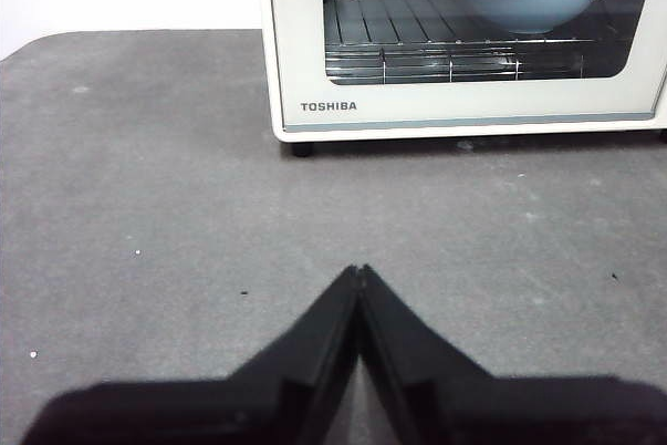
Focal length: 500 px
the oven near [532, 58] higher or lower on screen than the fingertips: Higher.
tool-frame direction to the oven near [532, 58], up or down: Up.
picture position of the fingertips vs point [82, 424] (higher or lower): Higher.
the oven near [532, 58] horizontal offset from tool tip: 12.7 centimeters to the right.
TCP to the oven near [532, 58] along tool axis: 27.1 centimeters.
